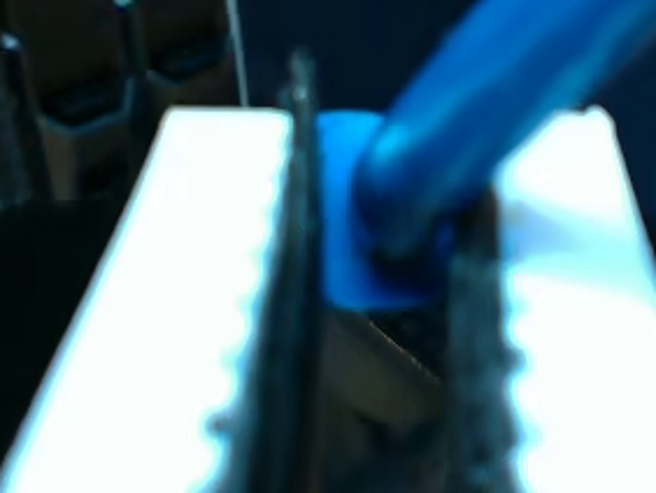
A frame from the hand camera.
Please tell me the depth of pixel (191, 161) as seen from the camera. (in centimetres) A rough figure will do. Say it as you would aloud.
Ten centimetres.
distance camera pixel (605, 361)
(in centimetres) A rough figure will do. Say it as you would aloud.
Eight centimetres.
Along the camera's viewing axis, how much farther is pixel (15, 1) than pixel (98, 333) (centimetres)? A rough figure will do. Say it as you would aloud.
Twenty-two centimetres.
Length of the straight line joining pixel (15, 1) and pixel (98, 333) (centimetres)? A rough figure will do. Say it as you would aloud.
Twenty-four centimetres.
